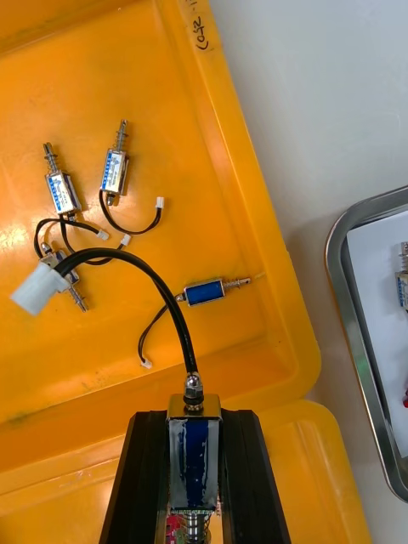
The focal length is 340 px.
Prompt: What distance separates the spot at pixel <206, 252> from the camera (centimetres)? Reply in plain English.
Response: The spot at pixel <206, 252> sits 27 cm from the camera.

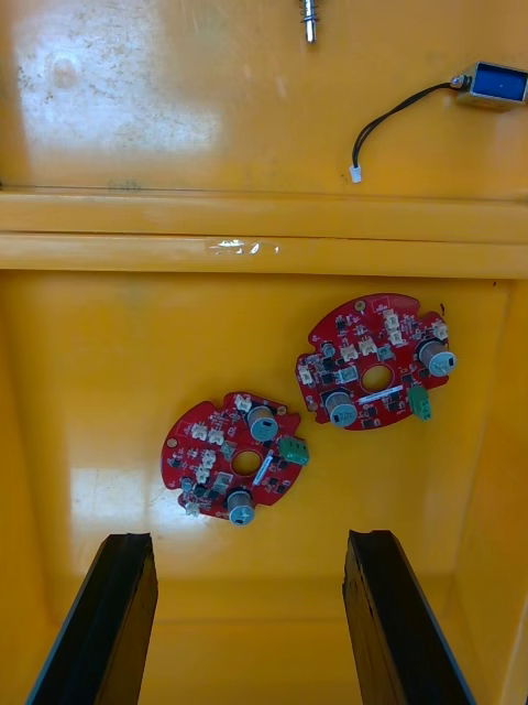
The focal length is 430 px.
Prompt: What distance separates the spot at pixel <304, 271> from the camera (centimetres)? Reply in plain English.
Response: The spot at pixel <304, 271> sits 19 cm from the camera.

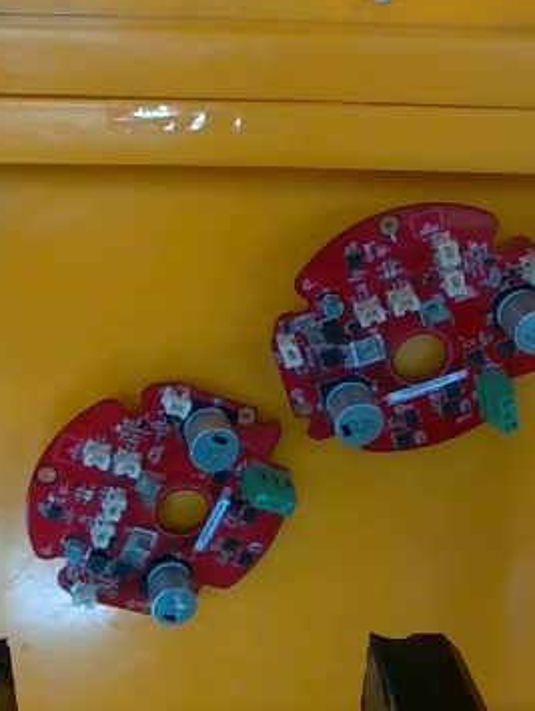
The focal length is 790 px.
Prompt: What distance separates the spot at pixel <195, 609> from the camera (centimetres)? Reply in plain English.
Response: The spot at pixel <195, 609> sits 31 cm from the camera.

